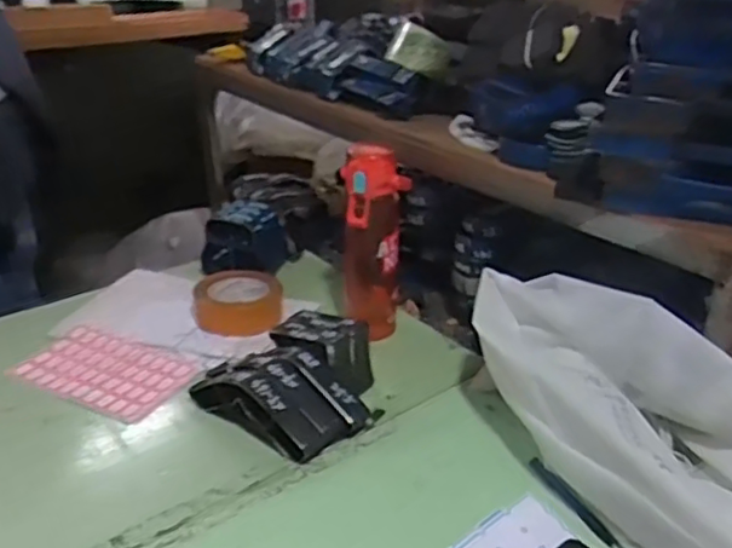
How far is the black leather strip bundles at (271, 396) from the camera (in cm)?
89.0
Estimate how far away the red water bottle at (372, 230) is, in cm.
101.9
